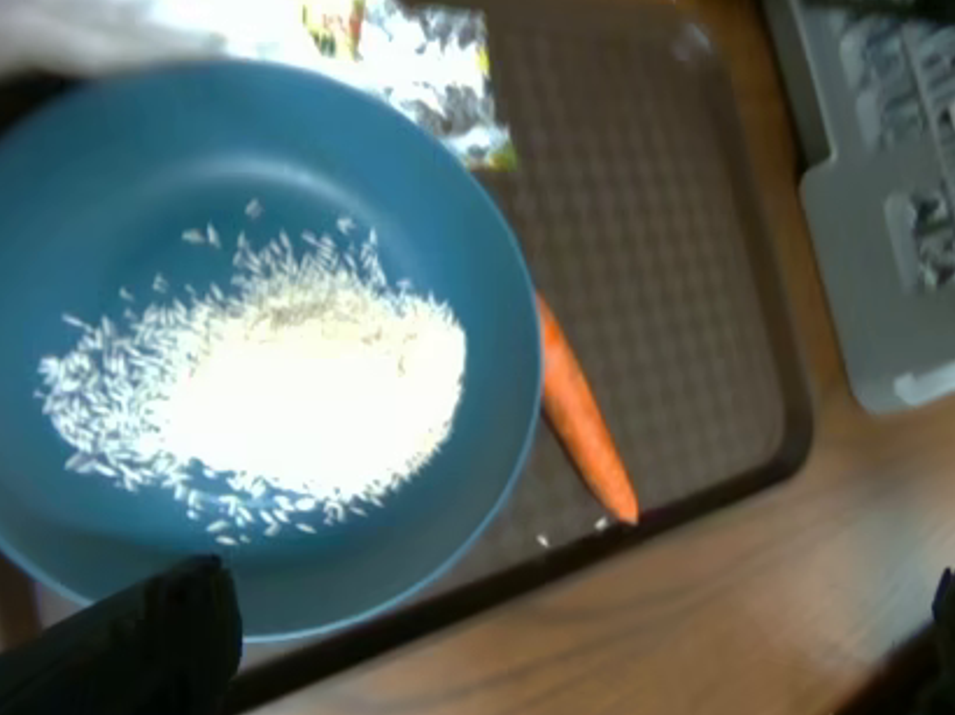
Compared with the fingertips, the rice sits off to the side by 13 centimetres left.
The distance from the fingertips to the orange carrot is 26 centimetres.
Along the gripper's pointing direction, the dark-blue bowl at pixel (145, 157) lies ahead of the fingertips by 20 centimetres.
